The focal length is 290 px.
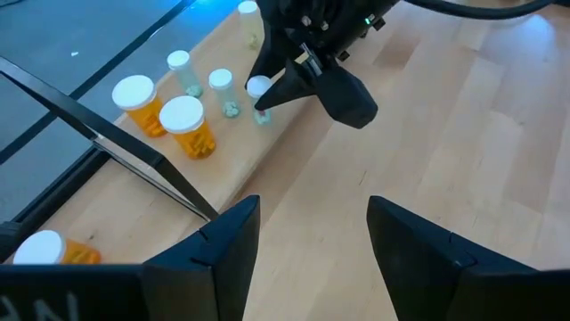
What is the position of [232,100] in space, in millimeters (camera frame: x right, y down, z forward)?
(-69, -78, 356)

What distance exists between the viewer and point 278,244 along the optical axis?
34.1 centimetres

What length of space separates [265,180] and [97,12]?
2.43 meters

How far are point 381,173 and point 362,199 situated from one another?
0.05 meters

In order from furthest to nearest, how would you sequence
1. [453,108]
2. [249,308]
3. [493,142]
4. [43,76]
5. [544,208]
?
[43,76]
[453,108]
[493,142]
[544,208]
[249,308]

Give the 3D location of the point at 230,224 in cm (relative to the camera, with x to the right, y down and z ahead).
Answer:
(-1.6, 1.7, 8.1)

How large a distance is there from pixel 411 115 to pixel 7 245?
54.3cm

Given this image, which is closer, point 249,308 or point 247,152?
point 249,308

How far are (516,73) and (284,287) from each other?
1.577 feet

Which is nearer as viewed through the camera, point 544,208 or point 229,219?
point 229,219

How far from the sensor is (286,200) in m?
0.37

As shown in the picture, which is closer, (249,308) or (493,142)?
(249,308)

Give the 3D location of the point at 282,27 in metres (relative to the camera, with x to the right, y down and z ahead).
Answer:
(-0.004, -0.104, 0.219)

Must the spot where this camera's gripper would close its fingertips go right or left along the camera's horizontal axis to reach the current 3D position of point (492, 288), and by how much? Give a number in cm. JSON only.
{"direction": "right", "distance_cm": 2.5}

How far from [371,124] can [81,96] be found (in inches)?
73.90

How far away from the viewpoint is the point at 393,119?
16.49 inches

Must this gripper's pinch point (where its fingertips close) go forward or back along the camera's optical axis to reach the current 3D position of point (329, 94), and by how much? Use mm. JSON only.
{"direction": "forward", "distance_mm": 122}

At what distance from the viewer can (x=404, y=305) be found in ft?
0.26

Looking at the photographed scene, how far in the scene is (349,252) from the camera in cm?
33.4

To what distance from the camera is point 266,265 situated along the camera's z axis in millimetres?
331

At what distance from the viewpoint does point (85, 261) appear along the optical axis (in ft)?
1.04

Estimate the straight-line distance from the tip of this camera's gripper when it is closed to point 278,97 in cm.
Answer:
19.8

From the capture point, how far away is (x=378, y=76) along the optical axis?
1.508ft

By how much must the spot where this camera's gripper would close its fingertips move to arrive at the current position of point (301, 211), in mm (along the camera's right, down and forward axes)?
(7, 41, 250)

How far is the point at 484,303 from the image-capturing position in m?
0.05

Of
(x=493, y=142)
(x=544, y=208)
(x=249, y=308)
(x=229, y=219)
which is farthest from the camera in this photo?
(x=493, y=142)

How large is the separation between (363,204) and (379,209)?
0.28 m
